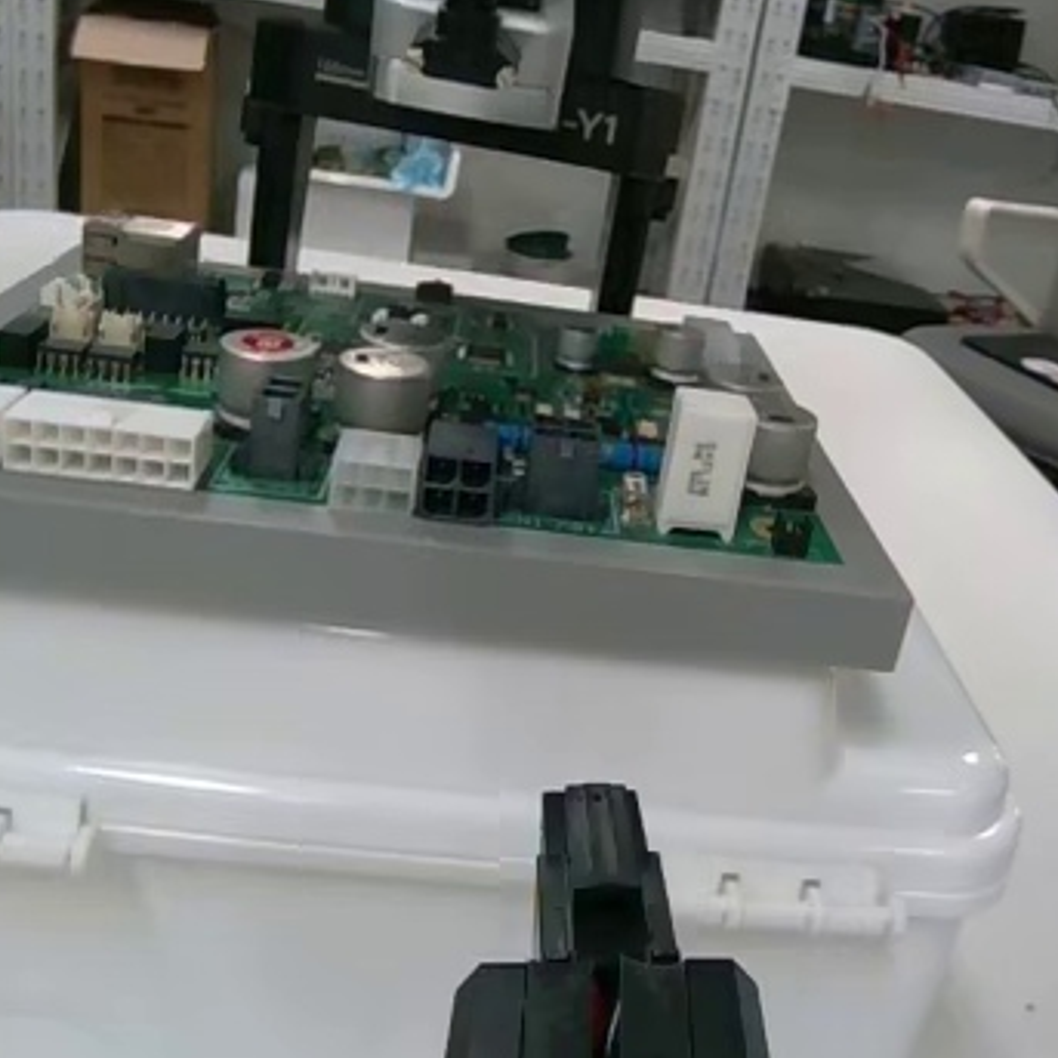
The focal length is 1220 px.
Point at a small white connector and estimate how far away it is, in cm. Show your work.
Location: (362, 467)
Edge pixels: (330, 467), (413, 476)
Apparent size = sqrt((413 - 330)^2 + (476 - 467)^2) = 83 px
Real size: about 1.4 cm
Depth = focal length * real size / apparent size = 1220 * 1.4 / 83 = 20.6 cm
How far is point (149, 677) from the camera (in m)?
0.212
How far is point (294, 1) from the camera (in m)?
2.285
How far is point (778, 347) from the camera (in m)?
0.916
